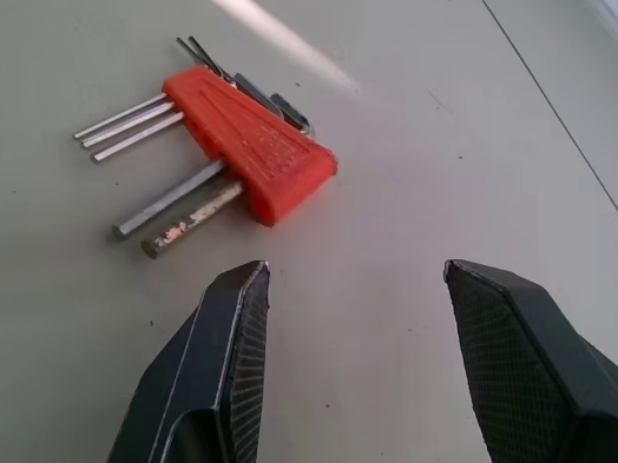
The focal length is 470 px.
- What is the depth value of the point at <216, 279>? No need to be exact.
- 0.10 meters
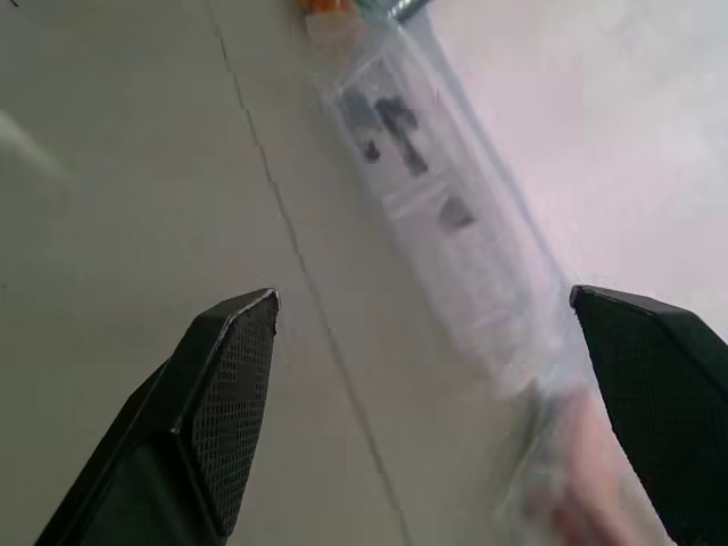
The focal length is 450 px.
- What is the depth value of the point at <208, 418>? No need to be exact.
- 0.06 meters
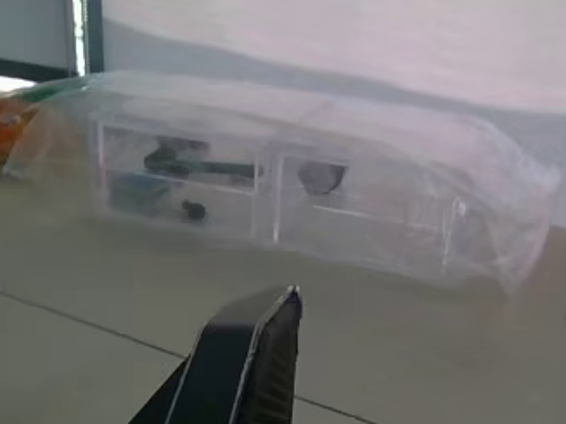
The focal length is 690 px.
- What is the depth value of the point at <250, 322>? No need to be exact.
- 0.08 meters
